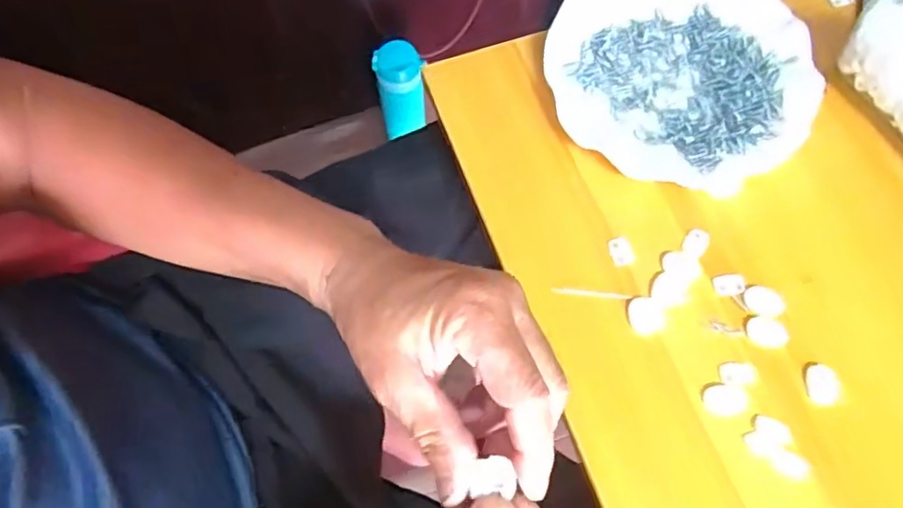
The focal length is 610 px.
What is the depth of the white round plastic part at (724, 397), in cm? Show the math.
Endpoints: (701, 399), (748, 399)
Real span ≈ 2.8 cm
Apparent span = 748 - 701 = 47 px
Depth = focal length · real span / apparent span = 610 · 2.8 / 47 = 36.3 cm
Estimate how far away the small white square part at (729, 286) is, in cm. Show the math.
Endpoints: (712, 285), (746, 285)
Real span ≈ 2.2 cm
Apparent span = 746 - 712 = 34 px
Depth = focal length · real span / apparent span = 610 · 2.2 / 34 = 39.5 cm
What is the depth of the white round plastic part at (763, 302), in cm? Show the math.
Endpoints: (741, 297), (785, 305)
Real span ≈ 2.8 cm
Apparent span = √((785 - 741)² + (305 - 297)²) = 45 px
Depth = focal length · real span / apparent span = 610 · 2.8 / 45 = 38.0 cm
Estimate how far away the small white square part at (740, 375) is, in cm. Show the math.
Endpoints: (718, 373), (757, 373)
Real span ≈ 2.3 cm
Apparent span = 757 - 718 = 39 px
Depth = focal length · real span / apparent span = 610 · 2.3 / 39 = 36.0 cm
